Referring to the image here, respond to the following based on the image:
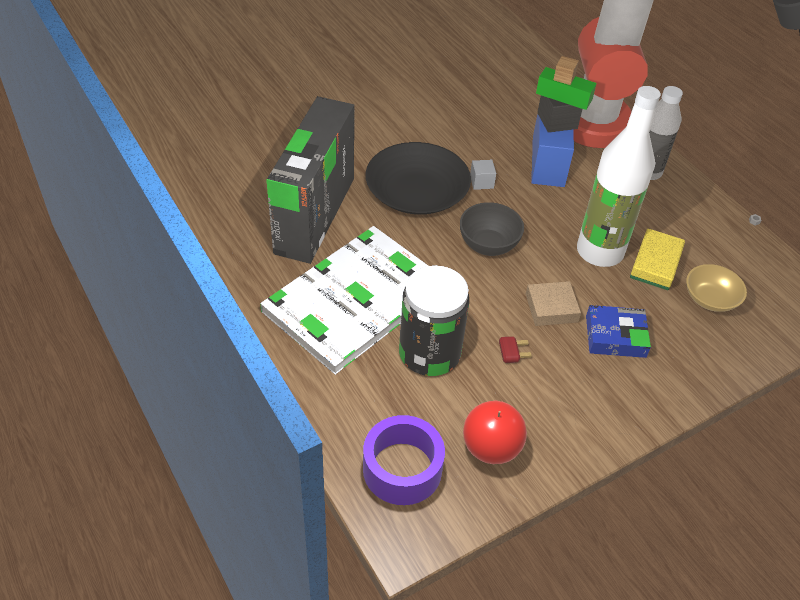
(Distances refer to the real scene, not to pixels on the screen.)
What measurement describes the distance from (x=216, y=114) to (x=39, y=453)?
843 mm

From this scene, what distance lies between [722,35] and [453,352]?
232.9 cm

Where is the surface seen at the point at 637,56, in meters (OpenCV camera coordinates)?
(0.385, -0.395, 1.445)

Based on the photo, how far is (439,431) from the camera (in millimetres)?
1182

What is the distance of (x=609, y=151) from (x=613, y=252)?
0.18 metres

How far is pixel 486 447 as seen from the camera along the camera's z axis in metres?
1.11

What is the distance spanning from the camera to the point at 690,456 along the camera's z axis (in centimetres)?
195.6

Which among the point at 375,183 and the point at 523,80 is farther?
the point at 523,80

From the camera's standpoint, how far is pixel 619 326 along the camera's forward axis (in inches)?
50.34

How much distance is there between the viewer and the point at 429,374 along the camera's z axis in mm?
1230

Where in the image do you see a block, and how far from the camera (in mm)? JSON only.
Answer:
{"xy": [558, 115], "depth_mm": 1444}

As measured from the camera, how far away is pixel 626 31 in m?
1.43

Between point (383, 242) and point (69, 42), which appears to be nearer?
point (69, 42)

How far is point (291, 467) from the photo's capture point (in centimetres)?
71.3

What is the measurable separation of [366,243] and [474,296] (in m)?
0.19

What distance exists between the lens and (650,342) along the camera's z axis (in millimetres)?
1296

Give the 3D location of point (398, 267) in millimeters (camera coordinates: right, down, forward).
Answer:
(-2, -49, 1344)

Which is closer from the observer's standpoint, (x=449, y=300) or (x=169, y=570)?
(x=449, y=300)
